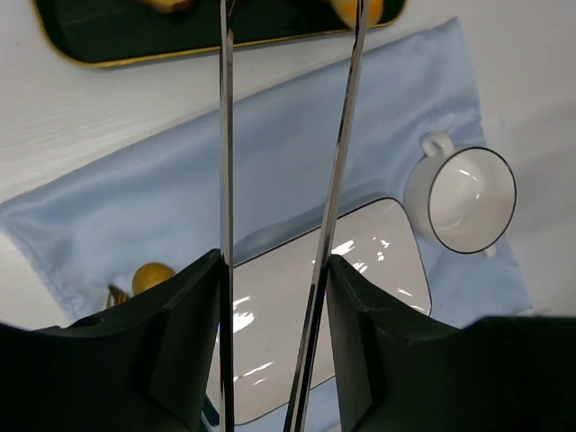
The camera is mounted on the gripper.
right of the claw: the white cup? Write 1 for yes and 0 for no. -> 1
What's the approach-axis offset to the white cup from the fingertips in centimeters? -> 18.9
